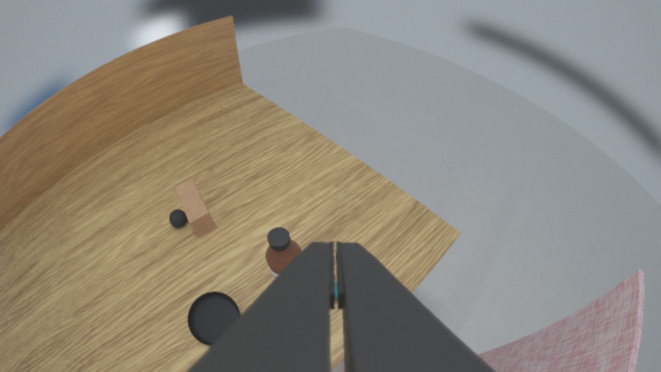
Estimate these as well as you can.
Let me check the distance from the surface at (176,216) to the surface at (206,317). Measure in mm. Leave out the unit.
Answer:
229
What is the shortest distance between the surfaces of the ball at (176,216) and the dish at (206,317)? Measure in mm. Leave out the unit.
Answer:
177
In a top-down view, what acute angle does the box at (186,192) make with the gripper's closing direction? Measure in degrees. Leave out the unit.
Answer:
51
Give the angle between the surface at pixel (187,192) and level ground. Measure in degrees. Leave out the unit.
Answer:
0
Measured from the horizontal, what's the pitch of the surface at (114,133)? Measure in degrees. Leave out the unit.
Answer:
90
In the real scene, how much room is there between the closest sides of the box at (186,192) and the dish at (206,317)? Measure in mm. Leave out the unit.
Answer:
140
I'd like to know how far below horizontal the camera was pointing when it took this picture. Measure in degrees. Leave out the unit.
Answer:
47
